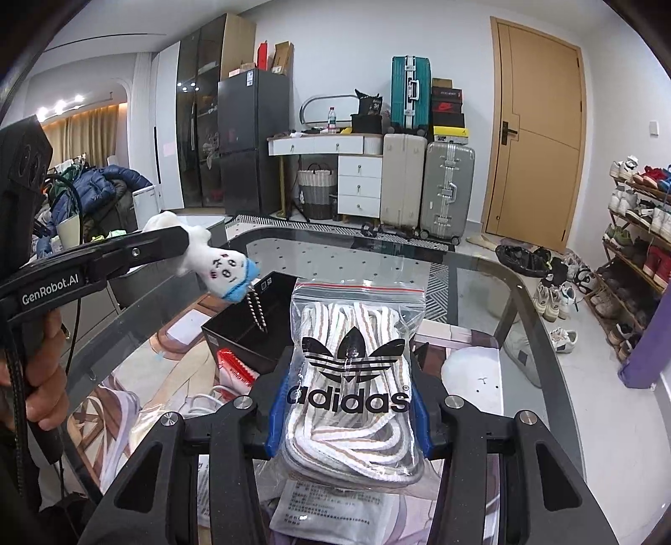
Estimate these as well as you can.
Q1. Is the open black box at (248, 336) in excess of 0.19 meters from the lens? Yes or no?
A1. yes

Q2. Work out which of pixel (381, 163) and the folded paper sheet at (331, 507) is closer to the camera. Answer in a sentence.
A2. That would be the folded paper sheet at (331, 507).

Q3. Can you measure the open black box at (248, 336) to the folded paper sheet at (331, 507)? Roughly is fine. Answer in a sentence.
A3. The distance is about 0.2 meters.

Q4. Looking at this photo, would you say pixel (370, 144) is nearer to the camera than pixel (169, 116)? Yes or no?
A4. yes

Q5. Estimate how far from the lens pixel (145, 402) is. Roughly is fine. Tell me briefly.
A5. 0.2 meters, roughly.

